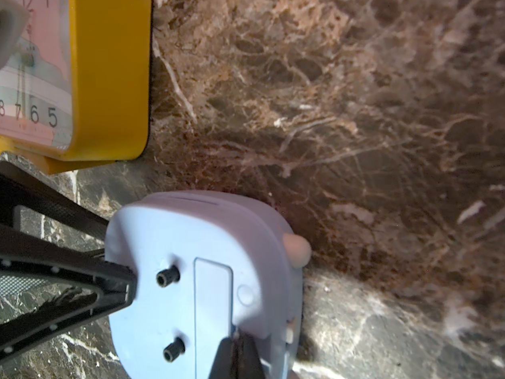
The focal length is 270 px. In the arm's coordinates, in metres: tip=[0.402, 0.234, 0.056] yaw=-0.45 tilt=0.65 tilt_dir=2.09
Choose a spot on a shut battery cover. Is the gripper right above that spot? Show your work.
Shut battery cover: pixel (211, 323)
Spot straight below the gripper: (253, 328)
Error right in the image ≈ -0.017 m
Error up in the image ≈ -0.001 m
Image right, in the arm's axes = (cos(yaw), sin(yaw)) = (cos(-0.45), sin(-0.45)) = (0.900, -0.435)
Image up, in the arm's axes = (-sin(yaw), cos(yaw)) = (0.435, 0.900)
Move = error right * image right + error up * image up = -0.017 * (0.900, -0.435) + (-0.001) * (0.435, 0.900) = (-0.016, 0.006) m
Target = tip + move = (0.402, 0.234) + (-0.016, 0.006) = (0.386, 0.240) m
Length of the move = sqrt((-0.016)^2 + 0.006^2) = 0.017 m
Lined up (within 0.02 m)? 0.017 < 0.02, so yes
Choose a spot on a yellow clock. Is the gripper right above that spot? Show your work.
Yellow clock: pixel (109, 51)
Spot straight below the gripper: (253, 328)
Error right in the image ≈ -0.078 m
Error up in the image ≈ 0.110 m
Image right, in the arm's axes = (cos(yaw), sin(yaw)) = (cos(-0.45), sin(-0.45)) = (0.900, -0.435)
Image up, in the arm's axes = (-sin(yaw), cos(yaw)) = (0.435, 0.900)
Move = error right * image right + error up * image up = -0.078 * (0.900, -0.435) + 0.110 * (0.435, 0.900) = (-0.022, 0.133) m
Target = tip + move = (0.402, 0.234) + (-0.022, 0.133) = (0.380, 0.367) m
Length of the move = sqrt((-0.022)^2 + 0.133^2) = 0.135 m
Lined up (within 0.02 m)? 0.135 >= 0.02, so no
